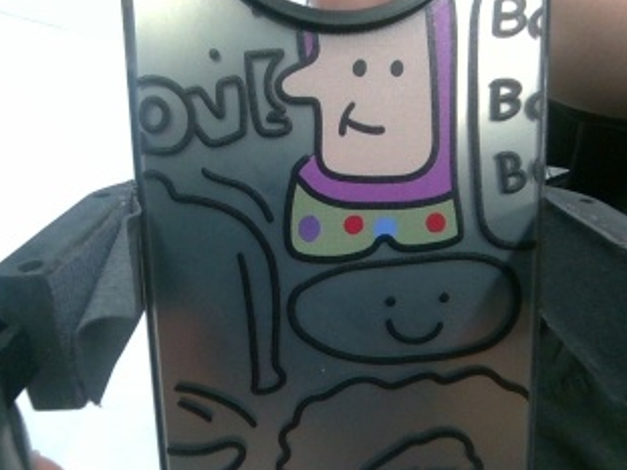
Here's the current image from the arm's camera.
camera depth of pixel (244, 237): 0.083 m.
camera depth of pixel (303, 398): 0.087 m.
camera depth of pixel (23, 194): 0.200 m.
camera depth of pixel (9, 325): 0.064 m.
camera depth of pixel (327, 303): 0.085 m.
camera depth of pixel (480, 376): 0.087 m.
